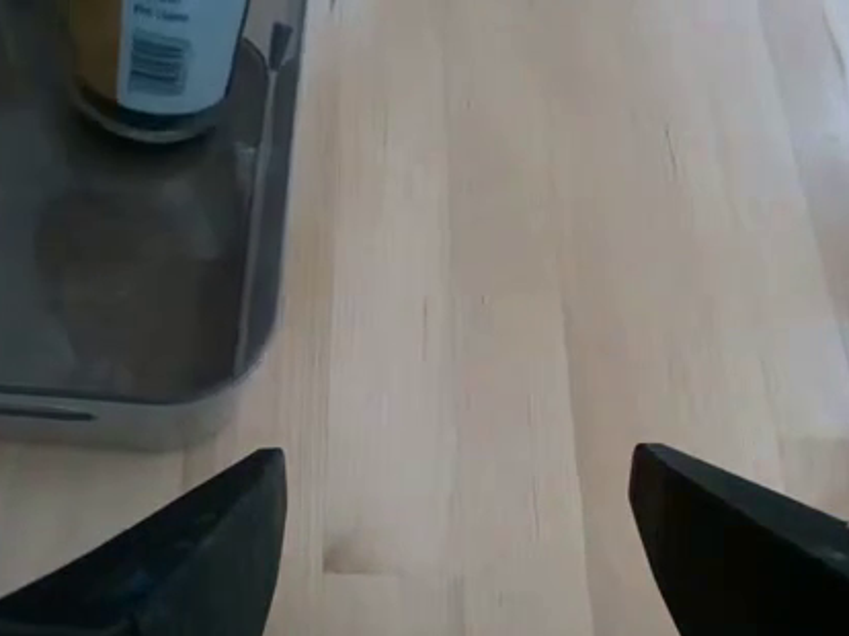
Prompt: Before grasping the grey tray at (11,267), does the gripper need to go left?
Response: yes

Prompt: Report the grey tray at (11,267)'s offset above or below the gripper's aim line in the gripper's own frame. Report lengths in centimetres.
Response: 0.8 cm up

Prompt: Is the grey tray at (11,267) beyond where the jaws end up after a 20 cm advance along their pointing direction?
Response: no

